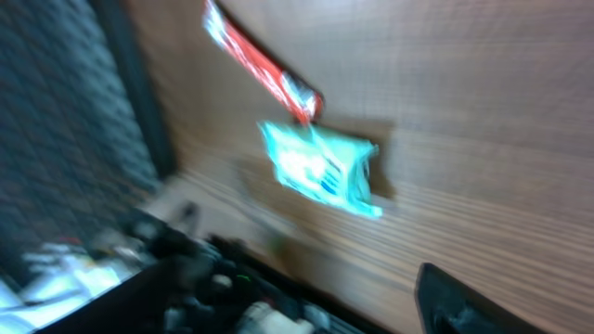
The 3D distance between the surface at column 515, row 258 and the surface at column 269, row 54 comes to 26.7 cm.
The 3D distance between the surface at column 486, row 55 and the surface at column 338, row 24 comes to 10.4 cm.
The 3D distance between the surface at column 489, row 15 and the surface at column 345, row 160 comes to 13.1 cm.
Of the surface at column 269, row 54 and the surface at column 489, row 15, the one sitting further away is the surface at column 269, row 54.
